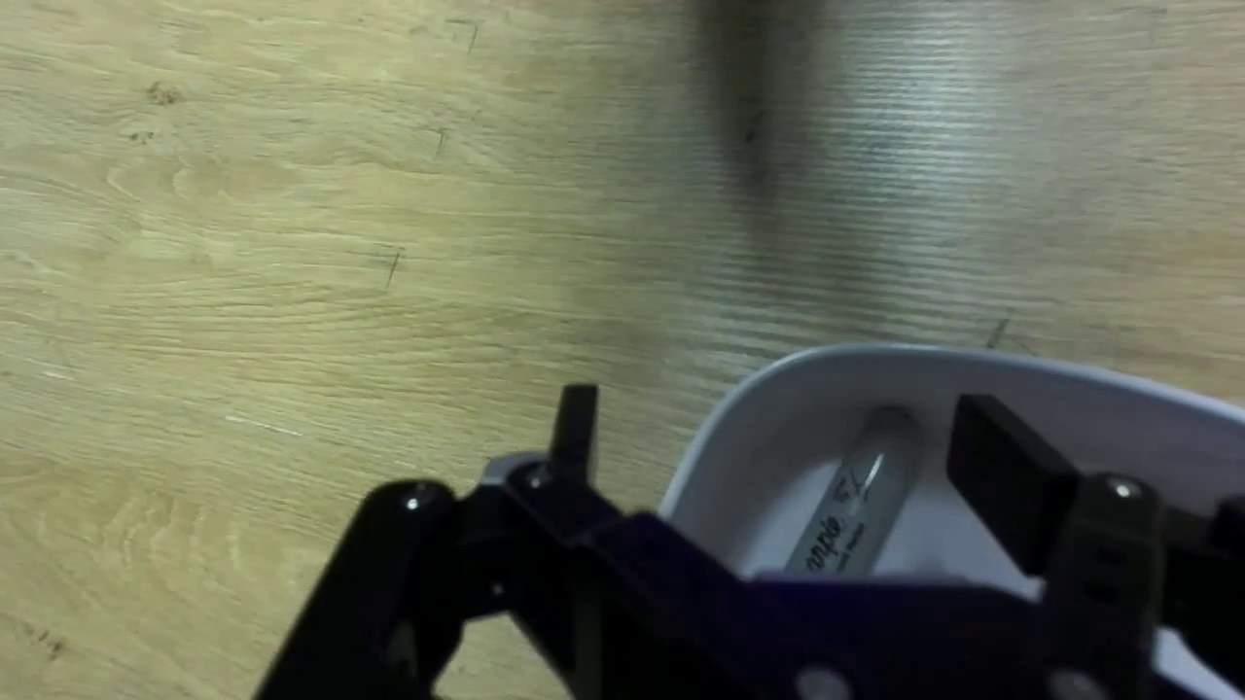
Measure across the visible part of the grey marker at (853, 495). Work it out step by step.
Physical span ≈ 2.1 cm
Edges: (830, 483), (895, 518)
Apparent span = sqrt((895 - 830)^2 + (518 - 483)^2) = 74 px
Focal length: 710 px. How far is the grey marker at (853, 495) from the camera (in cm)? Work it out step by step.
Distance = focal length * physical span / apparent span = 710 * 2.1 / 74 = 20.1 cm
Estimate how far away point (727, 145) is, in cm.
28.3
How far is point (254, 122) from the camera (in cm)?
36.6
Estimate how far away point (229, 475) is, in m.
0.308
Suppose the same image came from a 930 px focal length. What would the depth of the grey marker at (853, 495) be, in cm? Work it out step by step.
Distance = focal length * physical span / apparent span = 930 * 2.1 / 74 = 26.4 cm
